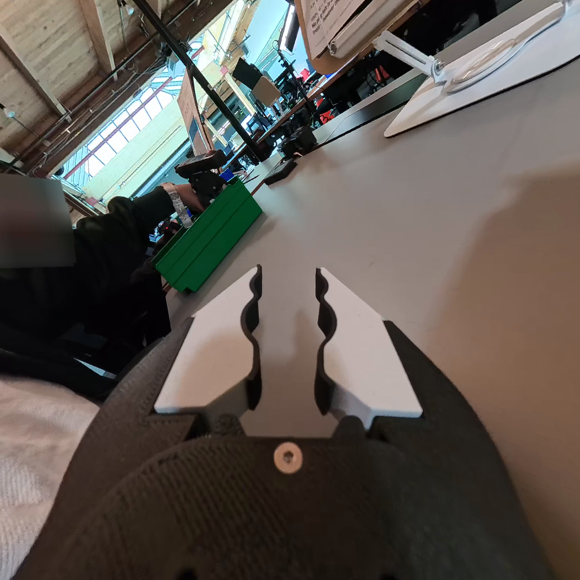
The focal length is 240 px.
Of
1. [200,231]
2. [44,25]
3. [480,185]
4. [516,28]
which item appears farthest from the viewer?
[44,25]

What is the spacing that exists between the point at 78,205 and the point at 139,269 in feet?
17.689

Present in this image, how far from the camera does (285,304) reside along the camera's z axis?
0.927 ft

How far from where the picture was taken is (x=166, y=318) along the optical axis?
1139mm

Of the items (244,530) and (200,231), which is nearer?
(244,530)

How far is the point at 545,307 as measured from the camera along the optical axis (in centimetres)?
12.1

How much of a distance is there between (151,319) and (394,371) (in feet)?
3.987

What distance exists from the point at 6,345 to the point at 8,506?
7.86 inches

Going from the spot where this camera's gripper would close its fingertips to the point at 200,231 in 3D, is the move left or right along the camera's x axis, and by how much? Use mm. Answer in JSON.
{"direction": "left", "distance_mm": 198}

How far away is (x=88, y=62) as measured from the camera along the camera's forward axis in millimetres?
4364

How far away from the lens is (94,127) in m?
4.888

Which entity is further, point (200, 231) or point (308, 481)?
point (200, 231)

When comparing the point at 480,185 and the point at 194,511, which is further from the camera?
the point at 480,185

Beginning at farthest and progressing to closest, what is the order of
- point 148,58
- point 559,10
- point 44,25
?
point 148,58, point 44,25, point 559,10

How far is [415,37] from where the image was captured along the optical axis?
4.532 ft

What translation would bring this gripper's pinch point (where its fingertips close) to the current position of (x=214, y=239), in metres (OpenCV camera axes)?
(-0.173, -0.103, 0.407)

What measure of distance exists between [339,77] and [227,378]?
2280mm

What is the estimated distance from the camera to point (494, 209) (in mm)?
176

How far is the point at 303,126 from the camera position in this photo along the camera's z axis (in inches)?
28.10

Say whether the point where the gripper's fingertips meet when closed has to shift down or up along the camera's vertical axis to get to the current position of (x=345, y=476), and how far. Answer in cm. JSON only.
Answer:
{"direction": "down", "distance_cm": 5.1}

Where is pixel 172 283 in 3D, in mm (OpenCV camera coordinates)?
(-255, -13, 529)

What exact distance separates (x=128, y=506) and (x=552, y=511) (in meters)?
0.133

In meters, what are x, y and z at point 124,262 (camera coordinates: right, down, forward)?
(-0.362, -0.060, 0.534)

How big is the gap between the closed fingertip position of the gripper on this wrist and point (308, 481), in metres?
0.118

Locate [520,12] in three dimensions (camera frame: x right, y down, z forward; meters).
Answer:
(0.327, -0.395, 0.346)

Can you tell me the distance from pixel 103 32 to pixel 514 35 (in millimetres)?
5858

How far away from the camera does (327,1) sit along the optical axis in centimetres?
29.4
